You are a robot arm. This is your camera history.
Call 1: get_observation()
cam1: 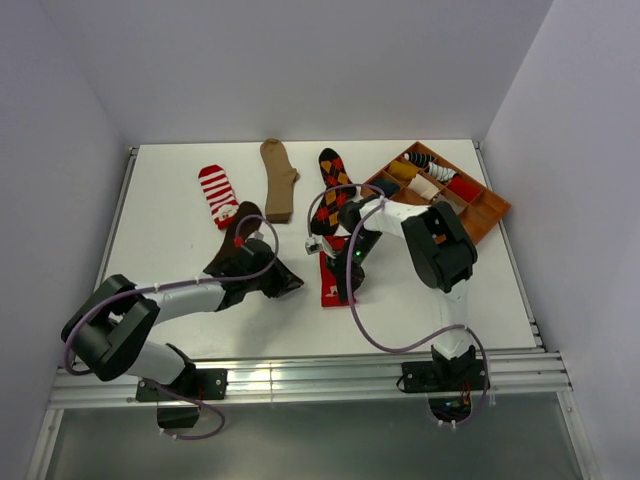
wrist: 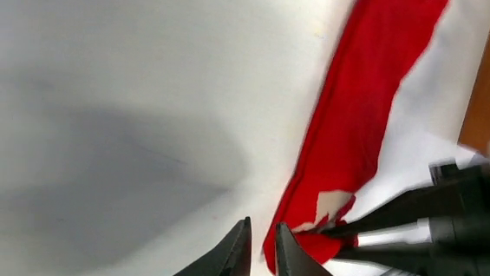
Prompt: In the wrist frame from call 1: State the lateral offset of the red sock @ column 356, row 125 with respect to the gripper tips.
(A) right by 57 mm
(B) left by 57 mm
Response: A

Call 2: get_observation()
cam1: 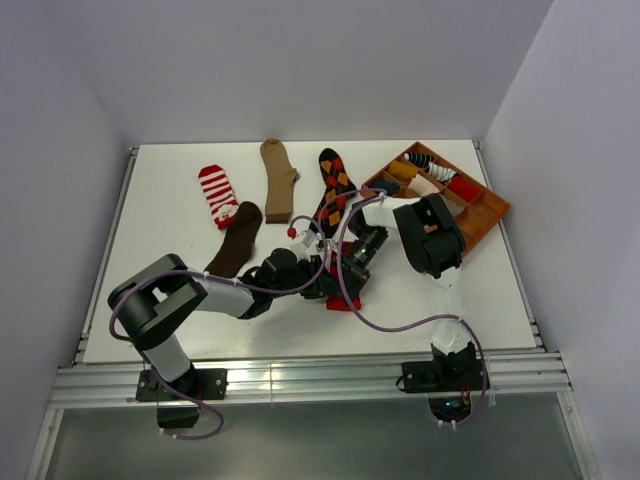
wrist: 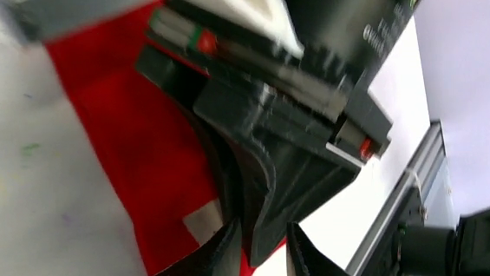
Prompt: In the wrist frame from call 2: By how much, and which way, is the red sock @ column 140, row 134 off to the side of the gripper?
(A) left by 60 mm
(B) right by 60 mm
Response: A

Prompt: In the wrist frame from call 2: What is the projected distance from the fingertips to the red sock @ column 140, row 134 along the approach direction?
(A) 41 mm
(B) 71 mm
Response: A

